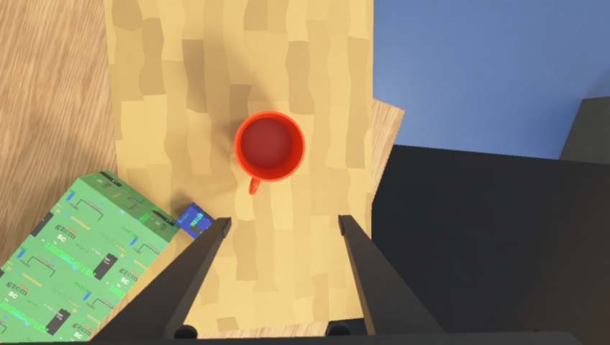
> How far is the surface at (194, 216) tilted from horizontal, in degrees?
about 0°
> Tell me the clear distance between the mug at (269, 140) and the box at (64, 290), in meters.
about 0.128 m
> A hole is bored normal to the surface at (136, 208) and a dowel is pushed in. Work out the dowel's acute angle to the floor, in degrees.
about 0°
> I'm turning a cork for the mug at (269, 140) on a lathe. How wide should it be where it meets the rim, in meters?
about 0.088 m
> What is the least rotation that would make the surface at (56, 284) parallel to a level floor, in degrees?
about 0°
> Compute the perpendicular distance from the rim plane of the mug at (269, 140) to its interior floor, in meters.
about 0.122 m
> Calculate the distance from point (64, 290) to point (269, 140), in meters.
about 0.358 m
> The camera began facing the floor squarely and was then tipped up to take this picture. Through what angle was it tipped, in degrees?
about 11°
